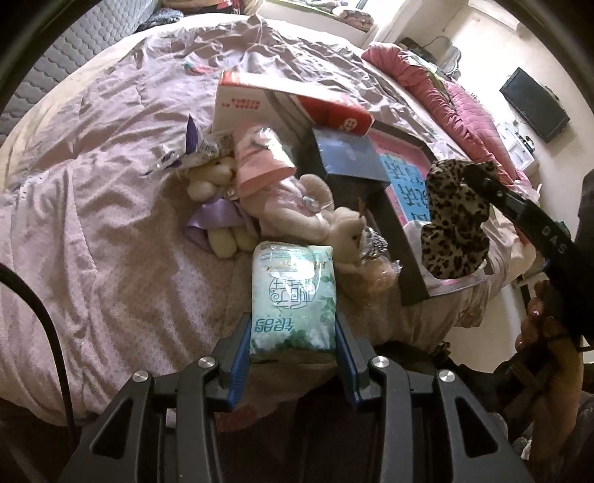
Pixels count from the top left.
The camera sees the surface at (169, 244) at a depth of 6 inches.
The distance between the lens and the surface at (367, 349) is 3 inches.
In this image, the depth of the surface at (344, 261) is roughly 7 inches.
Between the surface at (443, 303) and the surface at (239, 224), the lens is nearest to the surface at (239, 224).
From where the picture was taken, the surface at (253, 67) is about 14 inches away.
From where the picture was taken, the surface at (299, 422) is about 7 inches away.
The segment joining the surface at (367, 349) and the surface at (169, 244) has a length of 6 inches.
